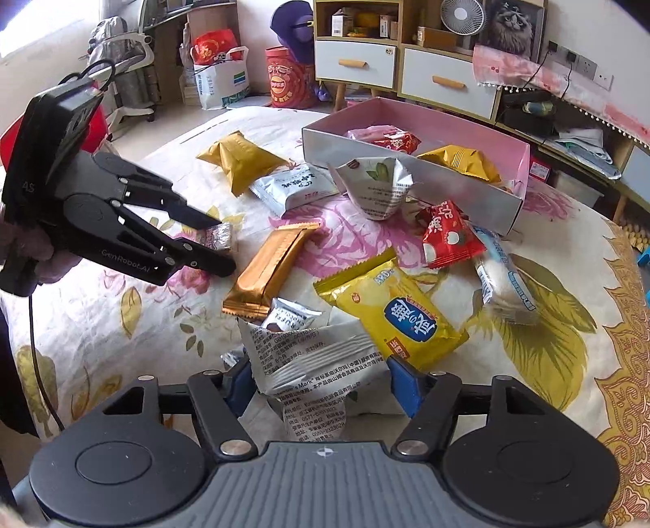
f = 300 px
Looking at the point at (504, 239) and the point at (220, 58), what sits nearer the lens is the point at (504, 239).
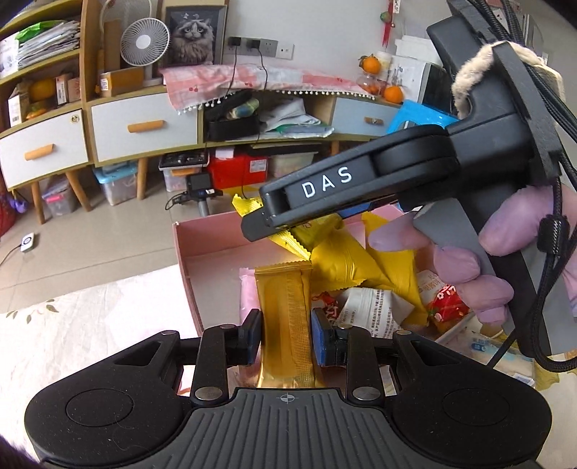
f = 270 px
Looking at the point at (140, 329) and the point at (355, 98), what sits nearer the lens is the point at (140, 329).
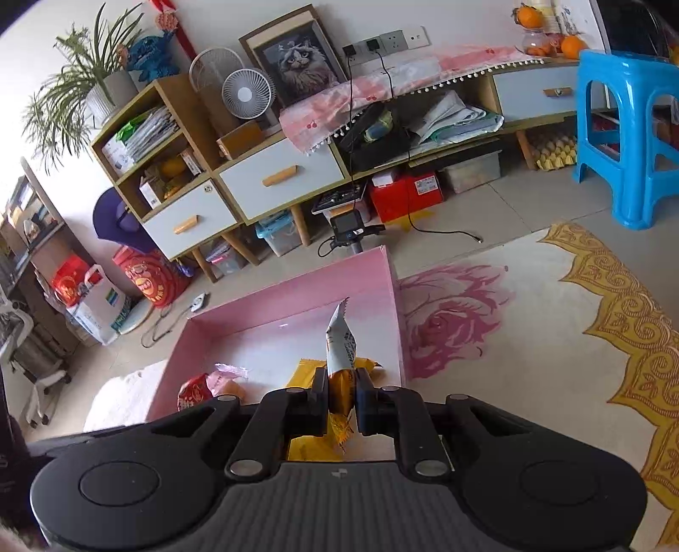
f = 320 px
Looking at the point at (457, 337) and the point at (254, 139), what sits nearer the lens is the point at (457, 337).
